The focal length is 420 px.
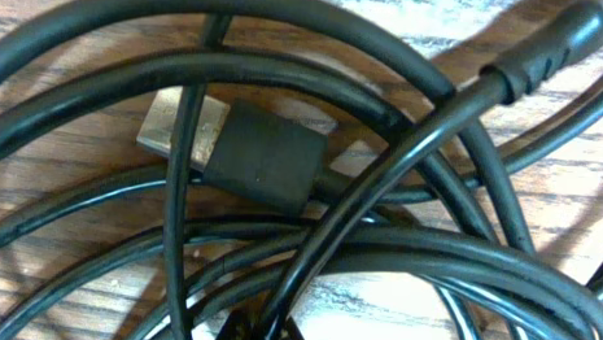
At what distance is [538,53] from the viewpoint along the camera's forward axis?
0.069m

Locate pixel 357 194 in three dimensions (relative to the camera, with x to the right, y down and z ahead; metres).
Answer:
(0.009, 0.004, 0.072)

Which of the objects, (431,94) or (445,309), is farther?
(445,309)

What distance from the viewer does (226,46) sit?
68 millimetres

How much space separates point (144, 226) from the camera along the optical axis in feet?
0.278

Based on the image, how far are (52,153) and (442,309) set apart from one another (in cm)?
9.0

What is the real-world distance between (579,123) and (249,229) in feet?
0.211

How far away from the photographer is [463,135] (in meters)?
0.075

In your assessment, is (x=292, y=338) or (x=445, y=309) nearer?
(x=292, y=338)

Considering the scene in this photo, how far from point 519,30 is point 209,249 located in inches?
2.81

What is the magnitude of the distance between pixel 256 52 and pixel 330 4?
14 millimetres

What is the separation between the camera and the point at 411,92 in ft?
0.260

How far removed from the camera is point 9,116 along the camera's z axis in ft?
0.204

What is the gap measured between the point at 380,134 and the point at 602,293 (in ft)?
0.199

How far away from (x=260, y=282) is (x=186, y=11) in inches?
2.05

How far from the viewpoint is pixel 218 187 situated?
78 mm

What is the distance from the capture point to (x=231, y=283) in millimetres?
85

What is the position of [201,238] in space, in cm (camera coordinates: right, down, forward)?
(-2.0, 1.4, 8.2)

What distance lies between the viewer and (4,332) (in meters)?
0.085

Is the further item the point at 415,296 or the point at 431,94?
the point at 415,296

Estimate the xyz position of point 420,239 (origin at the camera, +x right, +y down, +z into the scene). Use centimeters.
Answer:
(2.2, 1.3, 7.9)
